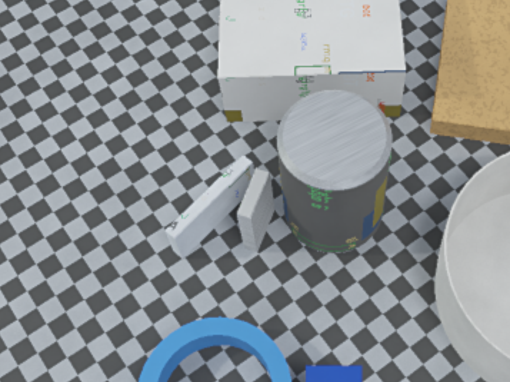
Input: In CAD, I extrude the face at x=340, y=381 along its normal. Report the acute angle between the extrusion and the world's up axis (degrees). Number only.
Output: 2
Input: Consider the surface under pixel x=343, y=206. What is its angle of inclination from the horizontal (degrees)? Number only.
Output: 90
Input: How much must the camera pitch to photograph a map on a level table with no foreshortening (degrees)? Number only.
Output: 27
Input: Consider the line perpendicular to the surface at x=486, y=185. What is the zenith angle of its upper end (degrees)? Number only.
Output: 89
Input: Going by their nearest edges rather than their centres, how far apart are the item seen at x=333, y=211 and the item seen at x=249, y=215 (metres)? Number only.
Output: 0.007
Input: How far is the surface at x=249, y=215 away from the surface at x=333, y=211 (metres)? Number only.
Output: 0.058
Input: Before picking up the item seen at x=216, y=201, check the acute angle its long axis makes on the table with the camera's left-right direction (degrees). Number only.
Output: 47
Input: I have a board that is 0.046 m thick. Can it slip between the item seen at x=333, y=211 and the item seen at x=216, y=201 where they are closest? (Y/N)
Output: N.
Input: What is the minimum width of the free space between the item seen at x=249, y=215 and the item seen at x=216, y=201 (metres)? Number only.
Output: 0.015
